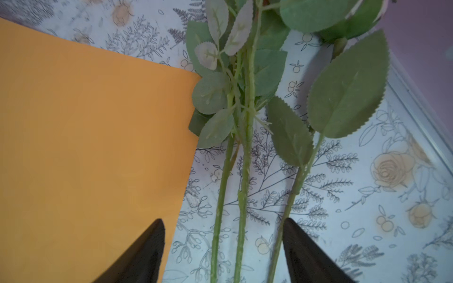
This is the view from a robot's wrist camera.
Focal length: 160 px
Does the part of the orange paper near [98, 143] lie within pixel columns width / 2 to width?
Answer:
No
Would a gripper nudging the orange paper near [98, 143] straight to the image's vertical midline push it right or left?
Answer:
Right
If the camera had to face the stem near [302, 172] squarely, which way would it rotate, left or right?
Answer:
Right
